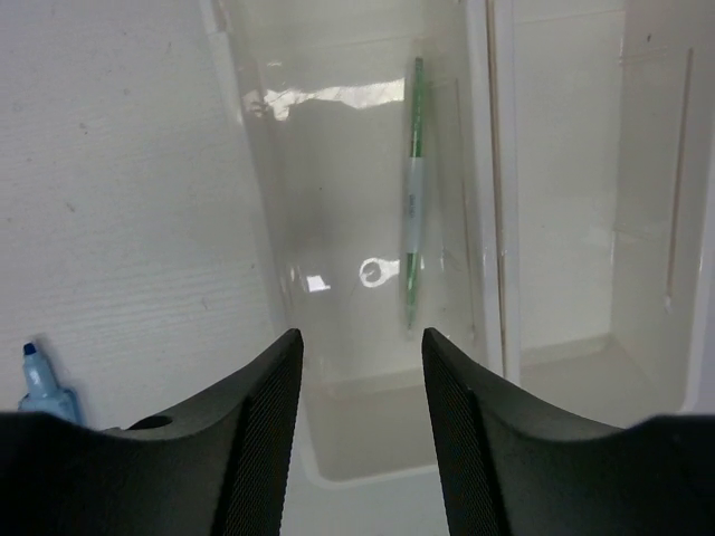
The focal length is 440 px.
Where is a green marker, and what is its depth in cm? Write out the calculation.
Location: (416, 179)
Edge pixels: (410, 328), (420, 57)
Span in the image = sqrt((420 - 410)^2 + (328 - 57)^2) = 271 px
Physical span: about 13.8 cm
Depth = focal length * physical span / span in the image = 440 * 13.8 / 271 = 22.4 cm
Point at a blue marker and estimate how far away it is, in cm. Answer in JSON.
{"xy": [48, 396], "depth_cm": 23.5}
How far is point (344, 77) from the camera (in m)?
0.203
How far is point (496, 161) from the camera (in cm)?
16.7
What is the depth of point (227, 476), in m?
0.071
